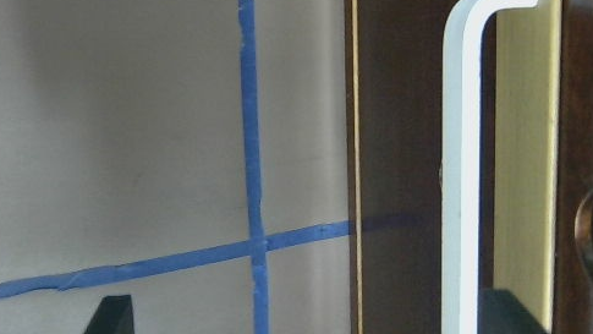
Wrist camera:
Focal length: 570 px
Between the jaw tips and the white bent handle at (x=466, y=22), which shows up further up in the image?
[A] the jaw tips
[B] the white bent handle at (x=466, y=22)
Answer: [B] the white bent handle at (x=466, y=22)
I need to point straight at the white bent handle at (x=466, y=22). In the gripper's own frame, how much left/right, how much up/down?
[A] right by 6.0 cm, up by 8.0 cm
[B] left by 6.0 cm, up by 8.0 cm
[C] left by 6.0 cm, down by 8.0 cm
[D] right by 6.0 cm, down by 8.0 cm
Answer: [A] right by 6.0 cm, up by 8.0 cm
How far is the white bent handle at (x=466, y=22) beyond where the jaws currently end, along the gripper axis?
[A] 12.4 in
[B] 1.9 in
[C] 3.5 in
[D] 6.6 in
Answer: [B] 1.9 in
